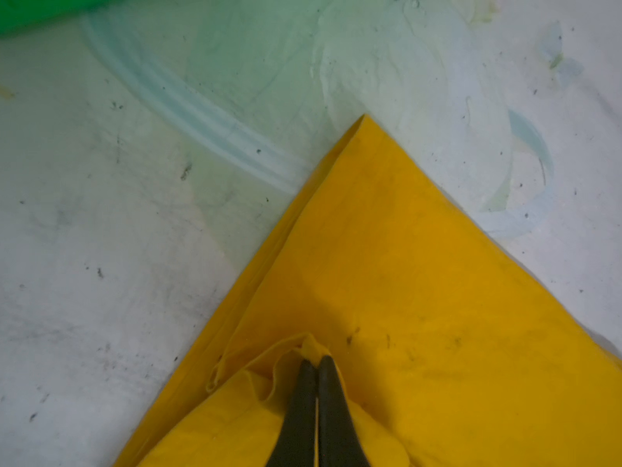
Seen from the camera, the point at 159,427 lies at a depth of 11.5 cm.
Between the point at 275,134 and the point at 428,141, the one lying at greater depth is the point at 428,141.
In this photo, of the point at 514,208 and the point at 258,303, the more distant one is the point at 514,208.
Between the point at 275,134 and the point at 144,223, the distance is 7.0 cm.
Comparing the point at 144,223 and the point at 586,339, the more distant object is the point at 586,339.
From the point at 428,141 to the point at 514,208 it is 7.6 cm.
The segment joining the point at 159,427 and the point at 586,339 has a length of 24.5 cm.
